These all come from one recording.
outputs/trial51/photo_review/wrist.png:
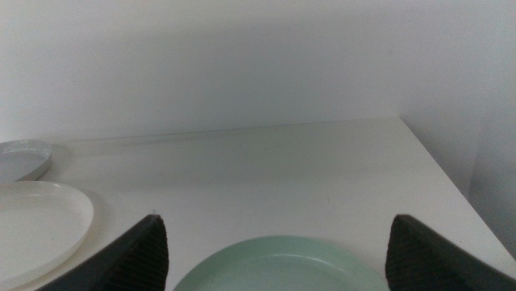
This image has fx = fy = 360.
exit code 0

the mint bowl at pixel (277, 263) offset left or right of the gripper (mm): right 14
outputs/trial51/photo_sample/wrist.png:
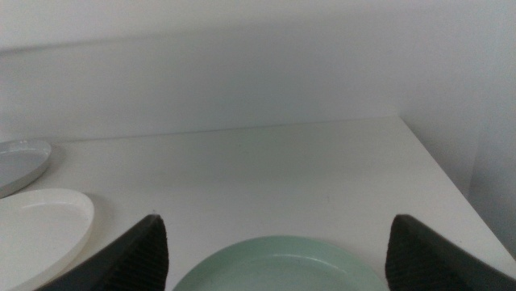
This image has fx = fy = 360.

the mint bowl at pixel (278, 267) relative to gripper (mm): right 14 / down 153 / forward 185
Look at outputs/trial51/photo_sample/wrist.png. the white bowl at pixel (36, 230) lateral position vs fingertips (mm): left 268
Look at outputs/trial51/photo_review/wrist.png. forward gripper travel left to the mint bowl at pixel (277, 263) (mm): 191
